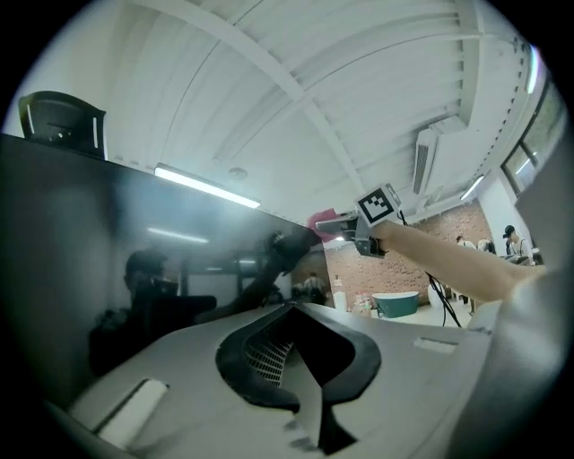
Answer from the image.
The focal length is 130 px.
**Question:** Tell me which of point x=358, y=132 and point x=266, y=172 sits nearer to the lens.
**Answer:** point x=358, y=132

**Question:** what depth is point x=369, y=171 at
**Answer:** about 174 centimeters

**Question:** How much farther away does point x=351, y=201 sit than the point located at x=317, y=220?
**Answer:** about 219 centimeters

**Question:** Estimate the distance between the camera and point x=206, y=149.
**Answer:** about 114 centimeters

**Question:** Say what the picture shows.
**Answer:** A fisheye view of an indoor workspace shows a glossy black panel with reflections on the left, a black gripper part in the foreground, and an outstretched arm with a marker-tagged device near a pinkish-red item.

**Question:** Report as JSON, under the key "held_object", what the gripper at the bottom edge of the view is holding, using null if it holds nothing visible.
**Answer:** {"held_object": null}

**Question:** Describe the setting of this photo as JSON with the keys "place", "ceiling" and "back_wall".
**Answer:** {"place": "indoor room", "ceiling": "white with beams and strip lights", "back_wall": "brick"}

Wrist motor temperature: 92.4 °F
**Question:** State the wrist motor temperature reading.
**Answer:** 92.4 °F

